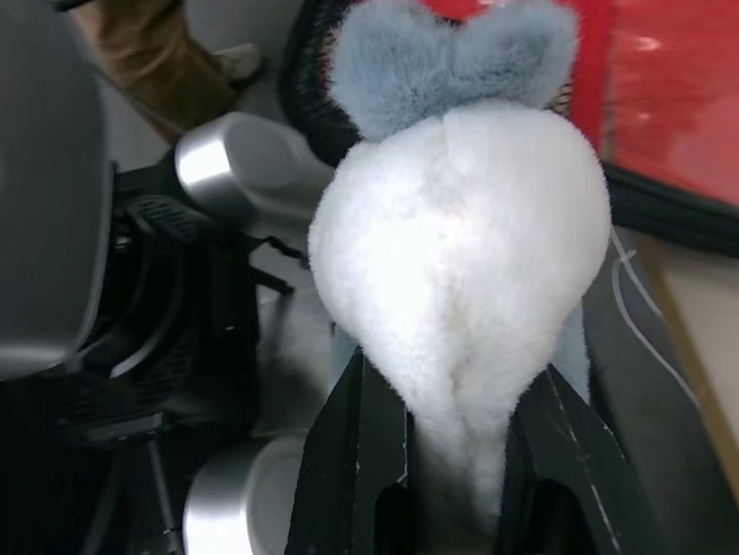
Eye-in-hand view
- distance from camera to the spot at pixel (202, 538): 27 centimetres
- the white fluffy toy at (464, 254) depth value: 6 centimetres
- more distant: the spot at pixel (491, 228) or the spot at pixel (215, 464): the spot at pixel (215, 464)
- the spot at pixel (151, 371) or the spot at pixel (580, 426) nearer camera: the spot at pixel (580, 426)
- the spot at pixel (436, 547) camera range: 7 centimetres
- depth at the spot at pixel (185, 85): 94 centimetres
- the spot at pixel (491, 228)–the spot at pixel (185, 85) distance: 100 centimetres
